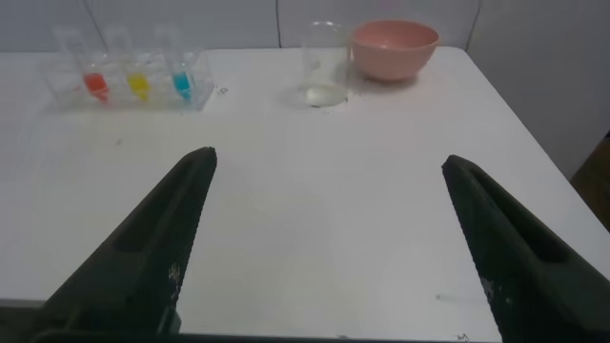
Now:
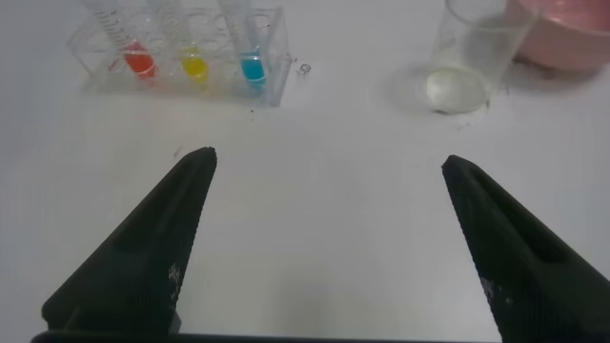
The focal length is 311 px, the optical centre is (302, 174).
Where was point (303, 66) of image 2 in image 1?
[222, 89]
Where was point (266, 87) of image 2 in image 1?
[192, 98]
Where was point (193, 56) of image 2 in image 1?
[138, 77]
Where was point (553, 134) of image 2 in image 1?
[386, 113]
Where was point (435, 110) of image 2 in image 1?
[311, 106]
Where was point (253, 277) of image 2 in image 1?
hidden
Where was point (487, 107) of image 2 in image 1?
[346, 101]
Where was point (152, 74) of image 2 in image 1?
[104, 92]
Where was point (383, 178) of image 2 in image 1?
[272, 142]
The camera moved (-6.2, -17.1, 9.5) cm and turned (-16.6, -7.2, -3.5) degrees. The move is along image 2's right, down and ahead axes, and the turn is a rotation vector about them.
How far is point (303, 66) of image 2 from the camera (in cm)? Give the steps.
In image 1: (222, 89)
Lens distortion: small
Corrected for the turn = (222, 89) rotated by (16.6, 7.2, 3.5) degrees = (264, -20)
Disparity in y = -20 - 66 = -86 px
Pixels from centre = -20 - 174 = -194 px
Depth = (focal length * move down - pixels from centre * move ahead) / disparity = (311 * (-17.1) - (-194) * 9.5) / (-86) = (-5318.1 - (-1843)) / (-86) = -3475.1 / (-86) = 40.4 cm
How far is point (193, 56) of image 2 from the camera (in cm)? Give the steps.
In image 1: (138, 77)
Lens distortion: small
Corrected for the turn = (138, 77) rotated by (16.6, 7.2, 3.5) degrees = (175, -36)
Disparity in y = -36 - 56 = -92 px
Pixels from centre = -36 - 174 = -210 px
Depth = (focal length * move down - pixels from centre * move ahead) / disparity = (311 * (-17.1) - (-210) * 9.5) / (-92) = (-5318.1 - (-1995)) / (-92) = -3323.1 / (-92) = 36.1 cm
